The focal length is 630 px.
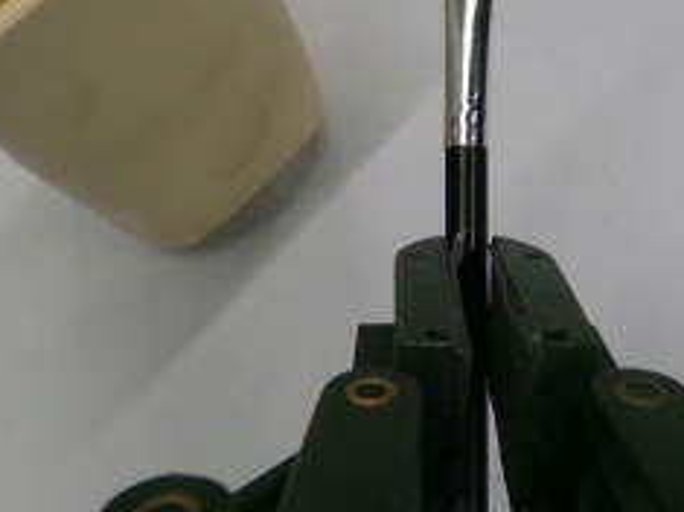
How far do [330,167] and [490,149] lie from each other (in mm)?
57

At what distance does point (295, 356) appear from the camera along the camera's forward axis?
8.07 inches

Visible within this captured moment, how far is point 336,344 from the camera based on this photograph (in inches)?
7.99

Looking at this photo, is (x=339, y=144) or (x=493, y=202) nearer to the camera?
(x=493, y=202)

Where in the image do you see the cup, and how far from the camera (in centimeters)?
(80, 68), 14.0 centimeters

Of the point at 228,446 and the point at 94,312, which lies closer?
the point at 228,446

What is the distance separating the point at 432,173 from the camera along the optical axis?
0.217 m

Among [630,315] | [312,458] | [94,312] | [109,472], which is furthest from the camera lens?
[94,312]

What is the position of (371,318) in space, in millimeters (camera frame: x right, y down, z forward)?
(10, 20, 203)

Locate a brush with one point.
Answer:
(464, 82)

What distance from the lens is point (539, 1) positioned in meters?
0.232

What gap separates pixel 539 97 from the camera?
0.218 metres

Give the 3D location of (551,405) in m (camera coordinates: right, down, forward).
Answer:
(0.026, 0.019, 0.076)

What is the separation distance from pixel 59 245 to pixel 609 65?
8.20 inches

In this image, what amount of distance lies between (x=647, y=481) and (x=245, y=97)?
15.5cm

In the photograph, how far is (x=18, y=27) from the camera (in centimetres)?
12.5

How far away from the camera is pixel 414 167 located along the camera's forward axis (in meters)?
0.219

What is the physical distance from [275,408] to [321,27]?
0.480ft

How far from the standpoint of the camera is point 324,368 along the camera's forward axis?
0.202 m
